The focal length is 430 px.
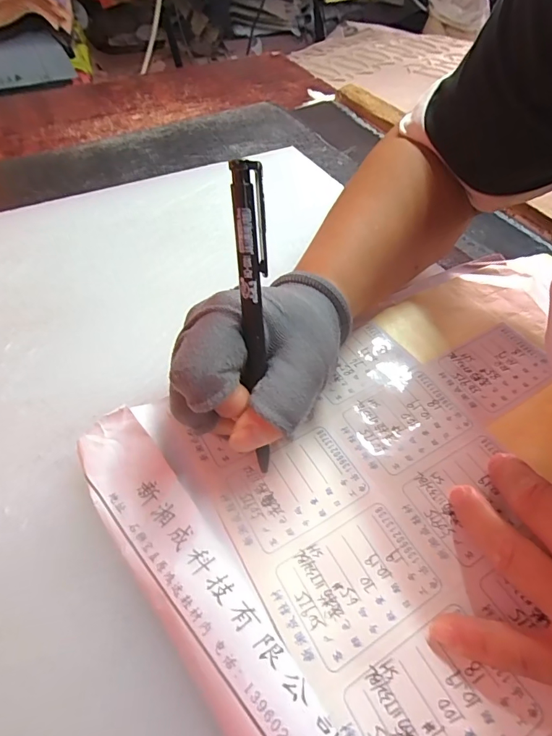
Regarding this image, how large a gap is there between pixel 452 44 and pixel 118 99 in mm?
1060

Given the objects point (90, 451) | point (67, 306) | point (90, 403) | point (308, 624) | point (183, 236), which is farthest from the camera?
point (183, 236)

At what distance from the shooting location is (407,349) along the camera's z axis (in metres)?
0.259

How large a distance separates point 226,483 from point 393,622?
0.309ft

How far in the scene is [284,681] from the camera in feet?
0.497

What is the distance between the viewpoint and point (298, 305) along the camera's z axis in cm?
19.9

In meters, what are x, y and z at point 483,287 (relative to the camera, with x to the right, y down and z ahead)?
(0.147, -0.057, 0.293)

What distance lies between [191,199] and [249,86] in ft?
1.319

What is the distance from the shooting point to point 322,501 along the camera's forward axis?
0.202 metres

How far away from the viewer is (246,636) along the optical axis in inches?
6.38

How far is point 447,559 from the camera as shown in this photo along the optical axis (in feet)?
0.596

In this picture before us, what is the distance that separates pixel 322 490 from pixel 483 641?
86 millimetres

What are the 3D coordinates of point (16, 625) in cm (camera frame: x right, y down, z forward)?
(-10.4, 10.4, 18.2)

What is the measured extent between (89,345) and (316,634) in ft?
0.711

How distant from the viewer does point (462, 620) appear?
159mm

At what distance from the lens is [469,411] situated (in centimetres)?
22.9

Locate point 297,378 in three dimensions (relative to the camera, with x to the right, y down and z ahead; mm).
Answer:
(10, 4, 183)

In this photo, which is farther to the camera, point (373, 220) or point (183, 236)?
point (183, 236)

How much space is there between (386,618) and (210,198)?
357 millimetres

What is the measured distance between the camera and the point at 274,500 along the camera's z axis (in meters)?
0.205

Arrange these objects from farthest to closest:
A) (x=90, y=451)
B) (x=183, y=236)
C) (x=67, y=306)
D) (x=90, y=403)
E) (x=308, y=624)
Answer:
(x=183, y=236) > (x=67, y=306) > (x=90, y=403) > (x=90, y=451) > (x=308, y=624)

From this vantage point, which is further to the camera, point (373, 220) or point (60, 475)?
point (373, 220)
